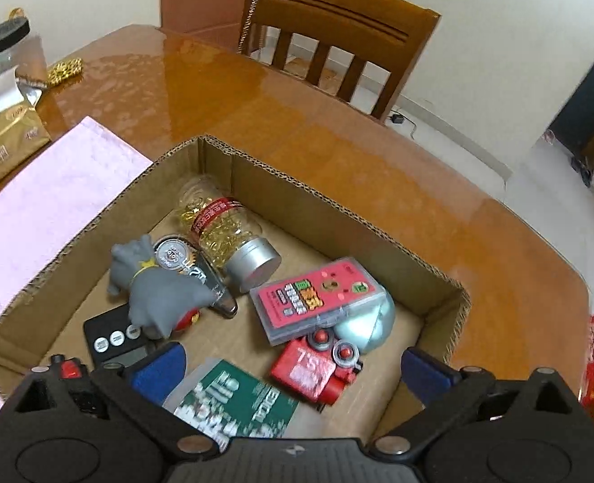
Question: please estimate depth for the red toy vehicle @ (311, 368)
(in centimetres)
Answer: 20.8

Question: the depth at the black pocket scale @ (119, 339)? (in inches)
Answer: 8.2

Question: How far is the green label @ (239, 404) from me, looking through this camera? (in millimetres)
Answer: 159

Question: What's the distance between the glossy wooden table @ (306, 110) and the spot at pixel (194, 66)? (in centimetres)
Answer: 19.5

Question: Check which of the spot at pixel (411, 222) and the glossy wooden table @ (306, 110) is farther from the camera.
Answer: glossy wooden table @ (306, 110)

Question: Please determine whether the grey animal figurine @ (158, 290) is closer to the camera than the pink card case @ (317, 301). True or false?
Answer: true

